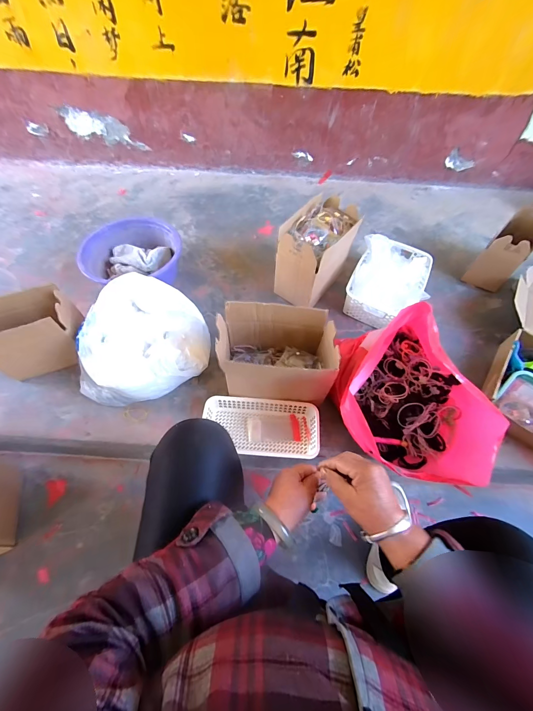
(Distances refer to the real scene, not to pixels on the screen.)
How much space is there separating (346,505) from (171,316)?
0.597m

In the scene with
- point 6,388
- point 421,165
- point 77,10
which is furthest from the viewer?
point 421,165

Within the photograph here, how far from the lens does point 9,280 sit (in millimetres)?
932

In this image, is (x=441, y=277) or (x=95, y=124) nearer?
(x=441, y=277)

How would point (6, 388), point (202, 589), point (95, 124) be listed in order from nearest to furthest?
point (202, 589) < point (6, 388) < point (95, 124)

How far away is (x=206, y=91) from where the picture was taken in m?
1.076

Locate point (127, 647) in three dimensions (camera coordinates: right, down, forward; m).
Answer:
(-0.120, 0.251, 0.253)

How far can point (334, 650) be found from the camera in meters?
0.233

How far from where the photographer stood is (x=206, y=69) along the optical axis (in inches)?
40.40

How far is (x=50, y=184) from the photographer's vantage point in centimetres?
123.1

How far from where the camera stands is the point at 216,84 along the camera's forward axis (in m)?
1.058

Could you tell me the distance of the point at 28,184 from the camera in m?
1.244

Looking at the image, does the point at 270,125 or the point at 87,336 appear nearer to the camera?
the point at 87,336

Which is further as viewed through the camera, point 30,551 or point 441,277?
point 441,277

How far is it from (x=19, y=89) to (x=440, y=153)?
1.672 m

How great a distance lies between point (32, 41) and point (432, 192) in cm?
161.8

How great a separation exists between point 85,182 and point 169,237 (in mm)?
657

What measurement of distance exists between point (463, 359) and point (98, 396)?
102.8 centimetres

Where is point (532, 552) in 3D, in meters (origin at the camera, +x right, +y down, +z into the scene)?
(0.342, 0.254, 0.379)

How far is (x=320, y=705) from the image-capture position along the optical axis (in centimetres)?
19.1

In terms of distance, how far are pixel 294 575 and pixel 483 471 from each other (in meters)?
0.504

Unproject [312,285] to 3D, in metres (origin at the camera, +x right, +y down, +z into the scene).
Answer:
(0.127, -0.191, 0.808)

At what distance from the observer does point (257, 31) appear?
37.34 inches
